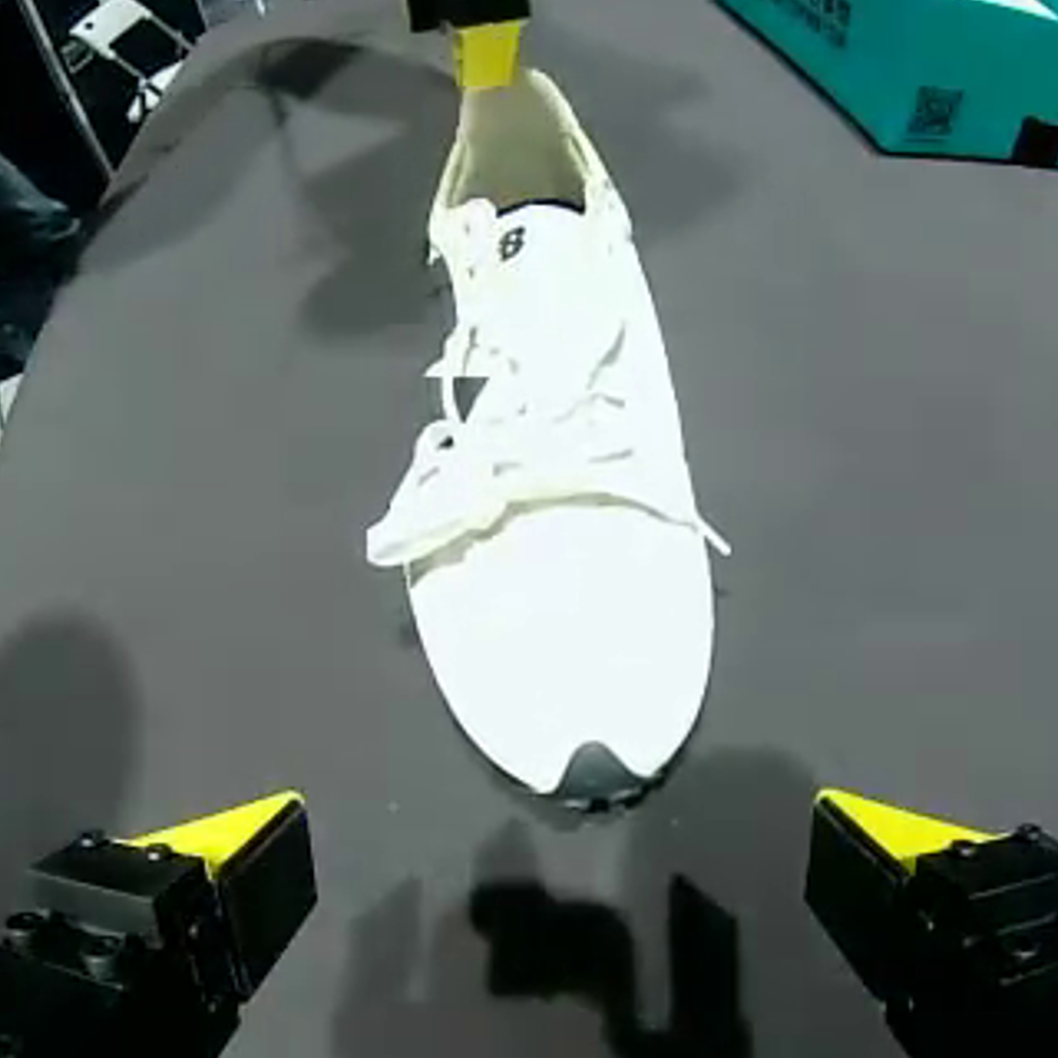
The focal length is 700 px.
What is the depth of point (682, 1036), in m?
0.190
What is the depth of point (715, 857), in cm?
21.8
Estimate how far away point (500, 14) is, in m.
0.195
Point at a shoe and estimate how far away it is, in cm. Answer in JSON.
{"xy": [540, 530], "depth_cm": 19.9}
